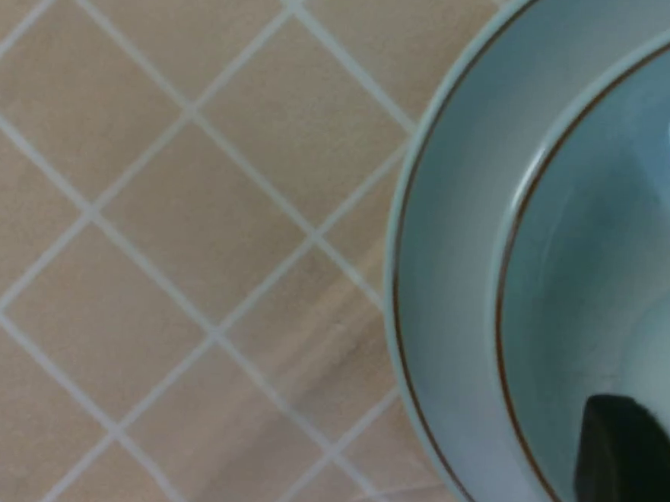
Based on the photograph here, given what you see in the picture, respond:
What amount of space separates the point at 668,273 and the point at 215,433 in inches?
5.14

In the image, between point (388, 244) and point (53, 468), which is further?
point (53, 468)

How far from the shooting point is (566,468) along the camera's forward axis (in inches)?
6.76

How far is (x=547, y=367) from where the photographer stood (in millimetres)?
168

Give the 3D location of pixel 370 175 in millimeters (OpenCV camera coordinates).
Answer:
(10, -21, 190)

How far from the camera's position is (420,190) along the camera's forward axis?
0.17m

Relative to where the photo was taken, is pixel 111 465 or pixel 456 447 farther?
pixel 111 465

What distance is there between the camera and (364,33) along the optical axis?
0.618 feet

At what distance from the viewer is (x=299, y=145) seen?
192 mm

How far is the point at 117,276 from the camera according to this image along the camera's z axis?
0.20 metres

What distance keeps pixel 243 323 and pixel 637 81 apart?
119 mm

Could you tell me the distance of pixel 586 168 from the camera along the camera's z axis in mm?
160

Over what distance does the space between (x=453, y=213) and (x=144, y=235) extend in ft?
0.28

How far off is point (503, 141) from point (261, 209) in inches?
2.70

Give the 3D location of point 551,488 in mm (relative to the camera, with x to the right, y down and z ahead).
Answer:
(56, 61, 172)

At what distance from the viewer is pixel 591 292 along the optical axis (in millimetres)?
167

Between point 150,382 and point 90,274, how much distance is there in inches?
1.36

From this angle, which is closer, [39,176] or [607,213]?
[607,213]

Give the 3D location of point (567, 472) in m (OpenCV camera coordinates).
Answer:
(0.060, 0.057, 0.172)

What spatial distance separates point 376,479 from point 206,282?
7.4 centimetres

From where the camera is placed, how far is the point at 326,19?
0.621ft
